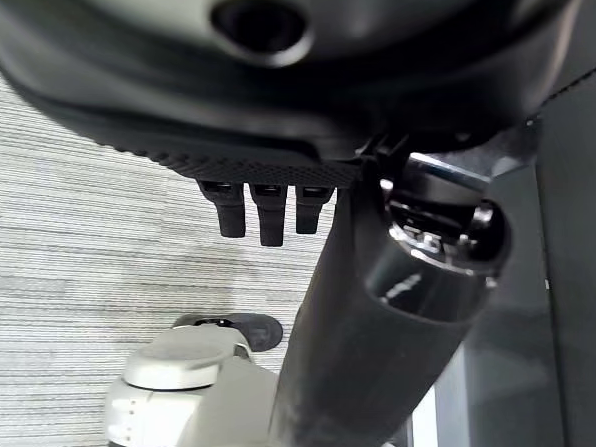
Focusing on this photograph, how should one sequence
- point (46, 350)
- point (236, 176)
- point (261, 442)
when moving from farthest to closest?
point (46, 350) → point (261, 442) → point (236, 176)

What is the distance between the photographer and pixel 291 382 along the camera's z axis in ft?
0.29

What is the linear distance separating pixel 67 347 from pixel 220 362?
393 millimetres

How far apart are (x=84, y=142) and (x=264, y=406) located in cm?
56.2

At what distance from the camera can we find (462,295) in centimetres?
5.9

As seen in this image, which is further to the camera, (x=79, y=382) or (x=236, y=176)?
(x=79, y=382)

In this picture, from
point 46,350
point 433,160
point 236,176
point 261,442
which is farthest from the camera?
point 46,350

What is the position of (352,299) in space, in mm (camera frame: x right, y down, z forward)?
(12, 17, 65)

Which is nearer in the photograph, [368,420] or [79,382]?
[368,420]

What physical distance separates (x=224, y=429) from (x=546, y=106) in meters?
0.78

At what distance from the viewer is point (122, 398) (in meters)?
0.22

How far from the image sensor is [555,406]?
1.738 feet

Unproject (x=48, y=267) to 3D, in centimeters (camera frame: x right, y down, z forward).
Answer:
(-39.5, 7.1, 49.5)

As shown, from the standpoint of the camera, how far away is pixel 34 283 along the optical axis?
1.596 ft

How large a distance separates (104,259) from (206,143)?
0.55 m

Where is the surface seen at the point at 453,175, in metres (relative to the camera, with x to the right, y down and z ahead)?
(0.031, -0.010, 0.060)

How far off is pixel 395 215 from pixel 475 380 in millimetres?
596

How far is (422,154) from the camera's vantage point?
0.196 feet

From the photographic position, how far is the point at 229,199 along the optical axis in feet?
0.42

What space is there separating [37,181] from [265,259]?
1.285 ft

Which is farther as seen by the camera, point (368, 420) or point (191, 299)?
point (191, 299)

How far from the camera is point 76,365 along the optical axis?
1.584 ft

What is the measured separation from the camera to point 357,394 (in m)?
0.08
